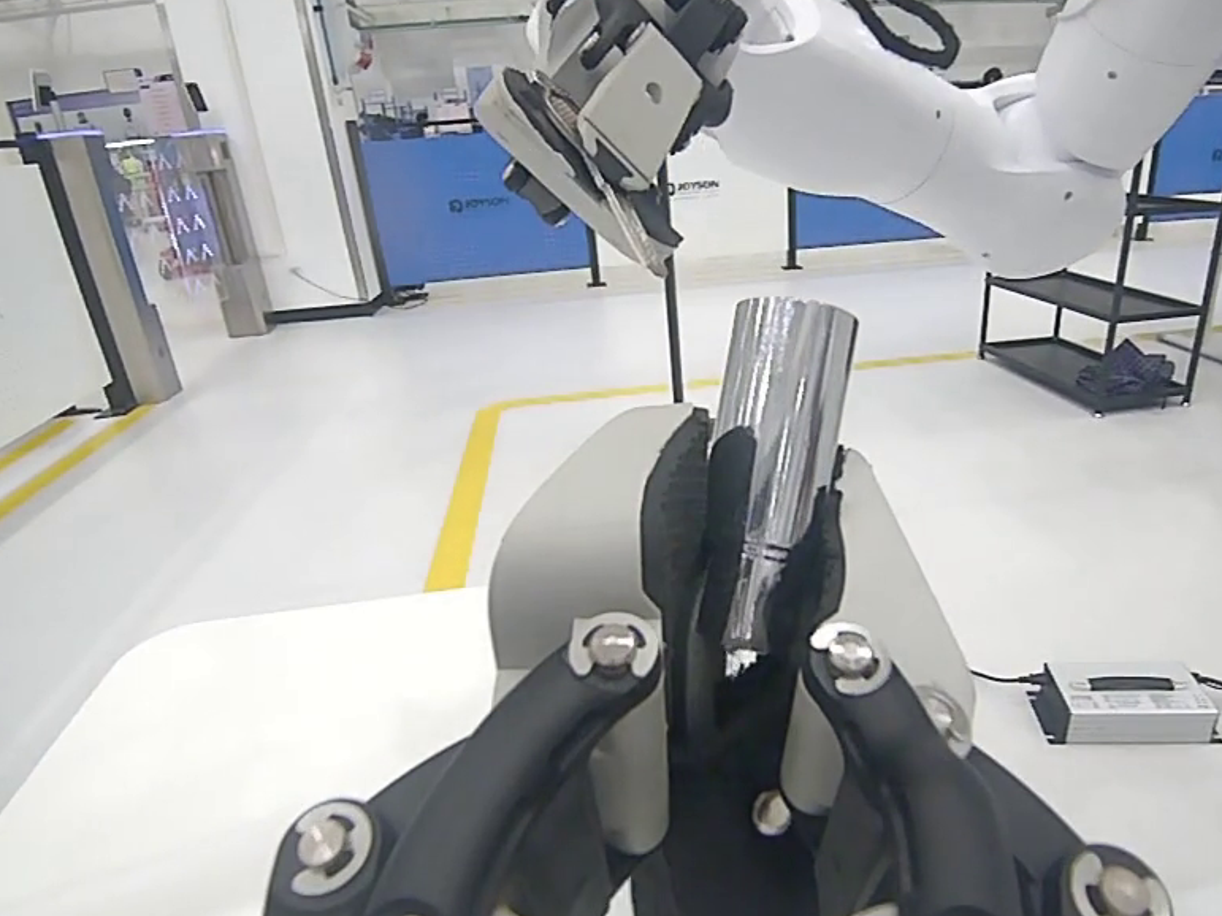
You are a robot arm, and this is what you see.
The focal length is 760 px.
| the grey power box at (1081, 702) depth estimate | 127.3 centimetres. |
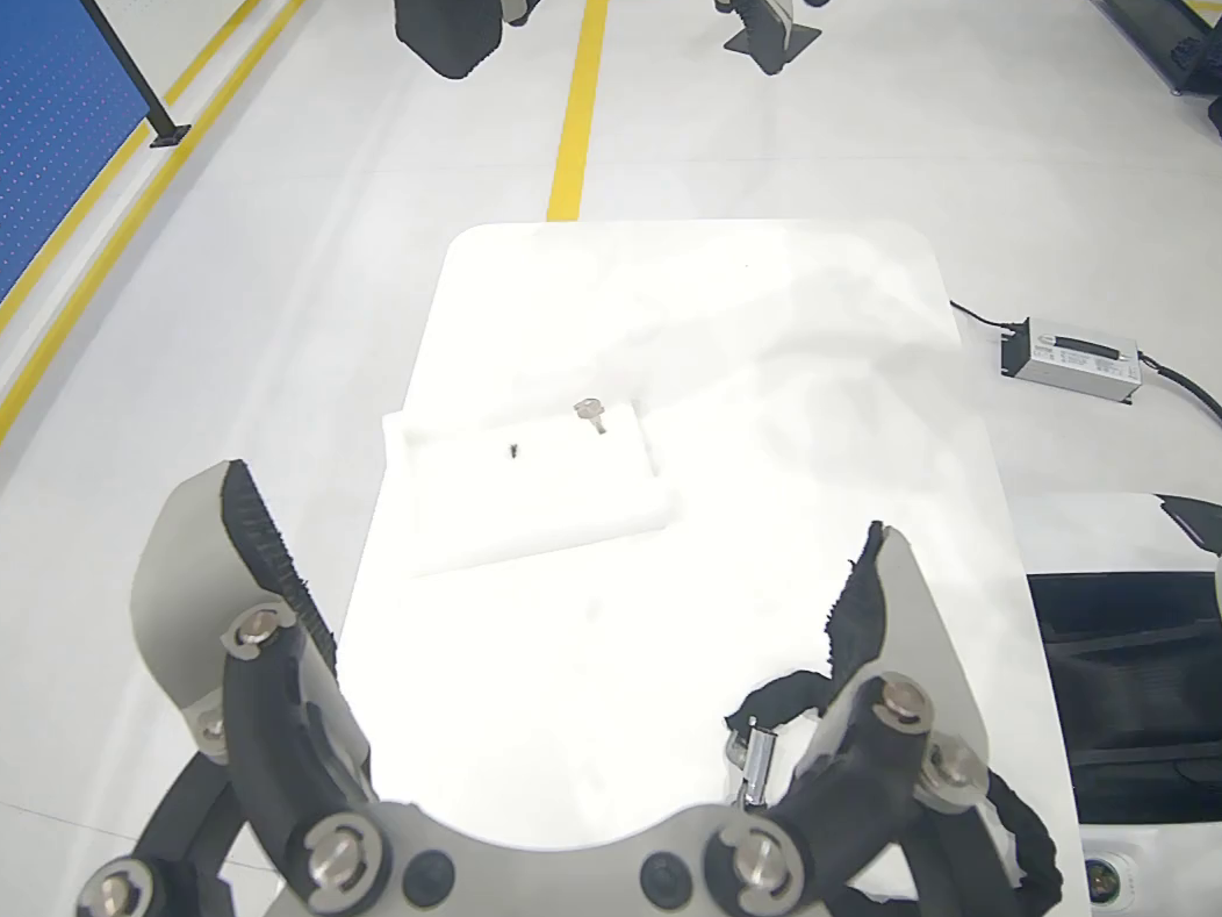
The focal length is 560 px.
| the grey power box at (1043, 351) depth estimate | 121.5 centimetres. |
